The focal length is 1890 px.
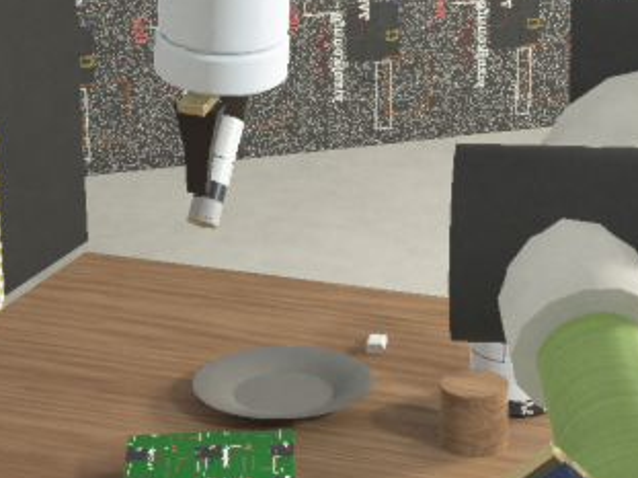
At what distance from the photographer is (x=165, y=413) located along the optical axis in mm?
1502

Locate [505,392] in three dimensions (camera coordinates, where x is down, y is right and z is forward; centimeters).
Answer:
(11.5, 13.9, 141.6)

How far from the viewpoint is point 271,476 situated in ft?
4.380

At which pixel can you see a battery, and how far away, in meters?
(220, 171), 1.109 meters

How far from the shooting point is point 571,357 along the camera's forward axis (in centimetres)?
68.3

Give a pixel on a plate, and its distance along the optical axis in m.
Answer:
[282, 382], 1.544 m

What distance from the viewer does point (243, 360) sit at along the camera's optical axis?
5.148ft

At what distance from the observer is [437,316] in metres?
1.683

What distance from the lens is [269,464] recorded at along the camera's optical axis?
1.353m

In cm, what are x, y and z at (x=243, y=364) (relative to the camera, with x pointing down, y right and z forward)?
(10.2, -6.2, 156.4)

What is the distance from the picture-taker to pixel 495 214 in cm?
73.4

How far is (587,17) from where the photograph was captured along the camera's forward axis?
0.801 meters
